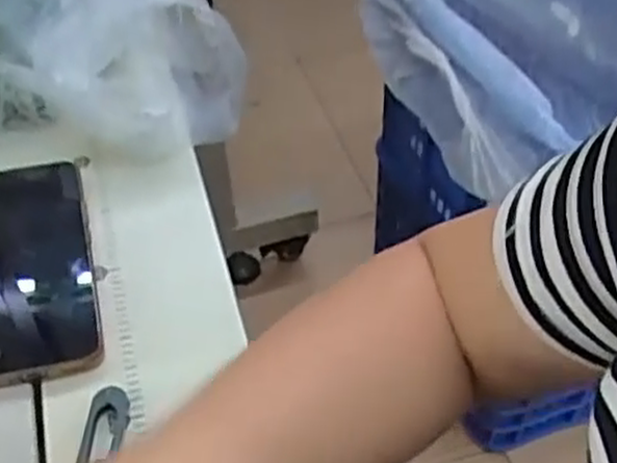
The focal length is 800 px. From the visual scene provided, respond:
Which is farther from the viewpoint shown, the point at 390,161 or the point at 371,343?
the point at 390,161

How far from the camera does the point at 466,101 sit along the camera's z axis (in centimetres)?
86.5

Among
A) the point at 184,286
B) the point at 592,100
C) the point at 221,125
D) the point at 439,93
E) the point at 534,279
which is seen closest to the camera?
the point at 534,279

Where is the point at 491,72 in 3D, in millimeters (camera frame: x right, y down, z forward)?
(195, -171, 872)

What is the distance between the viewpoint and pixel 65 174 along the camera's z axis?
524 mm

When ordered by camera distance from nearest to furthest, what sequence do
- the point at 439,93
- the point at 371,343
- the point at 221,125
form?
the point at 371,343 → the point at 221,125 → the point at 439,93

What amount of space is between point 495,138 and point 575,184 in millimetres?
553

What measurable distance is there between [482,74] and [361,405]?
0.608 metres

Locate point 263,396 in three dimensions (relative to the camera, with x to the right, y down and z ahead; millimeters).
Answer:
(-18, 64, 312)

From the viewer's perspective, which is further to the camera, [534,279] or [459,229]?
[459,229]

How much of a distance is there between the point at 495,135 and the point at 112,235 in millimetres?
488

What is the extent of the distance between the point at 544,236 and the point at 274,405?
0.399ft

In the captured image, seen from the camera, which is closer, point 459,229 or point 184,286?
point 459,229

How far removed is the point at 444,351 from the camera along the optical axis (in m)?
0.362

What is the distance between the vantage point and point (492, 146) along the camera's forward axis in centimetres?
84.5

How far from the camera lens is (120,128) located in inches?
20.15

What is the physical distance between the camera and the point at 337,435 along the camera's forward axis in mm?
332

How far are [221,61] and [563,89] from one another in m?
0.918

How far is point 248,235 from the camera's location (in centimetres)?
135.8

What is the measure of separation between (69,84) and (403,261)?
9.58 inches

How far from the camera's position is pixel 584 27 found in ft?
4.135

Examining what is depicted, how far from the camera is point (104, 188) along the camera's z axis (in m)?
0.512

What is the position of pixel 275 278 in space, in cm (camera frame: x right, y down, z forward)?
(-6.1, 8.4, 144.4)
